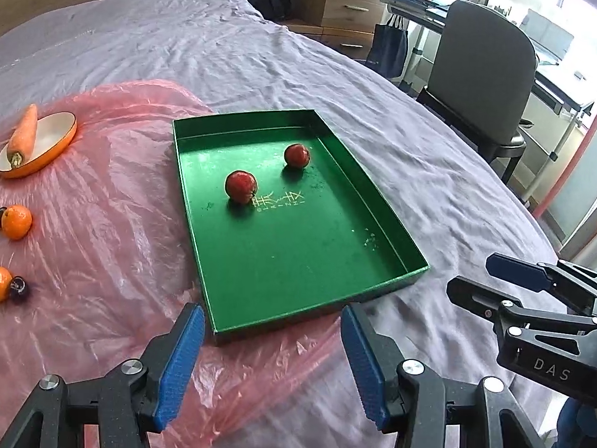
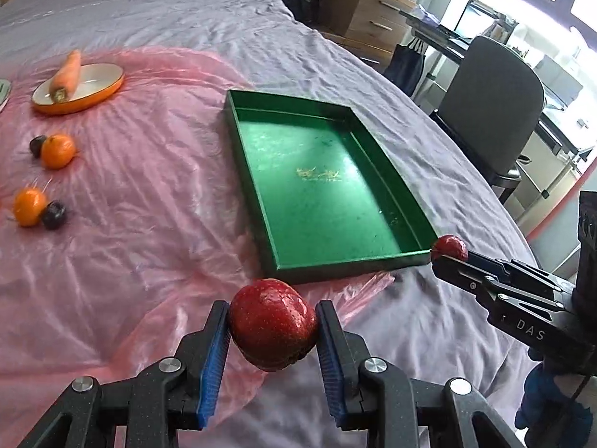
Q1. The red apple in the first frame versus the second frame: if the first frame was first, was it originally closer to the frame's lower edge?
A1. no

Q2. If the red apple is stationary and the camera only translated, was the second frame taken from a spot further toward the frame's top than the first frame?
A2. yes

